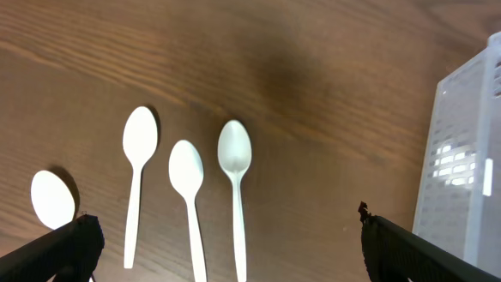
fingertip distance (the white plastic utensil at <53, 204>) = 0.26 m
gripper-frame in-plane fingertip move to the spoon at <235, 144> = 0.01 m to the right / 0.08 m down
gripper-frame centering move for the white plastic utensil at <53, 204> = 0.18 m to the left / 0.12 m down
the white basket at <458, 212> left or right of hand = right
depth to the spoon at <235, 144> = 0.31 m
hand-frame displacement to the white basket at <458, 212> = 0.21 m to the right / 0.10 m down / 0.12 m forward
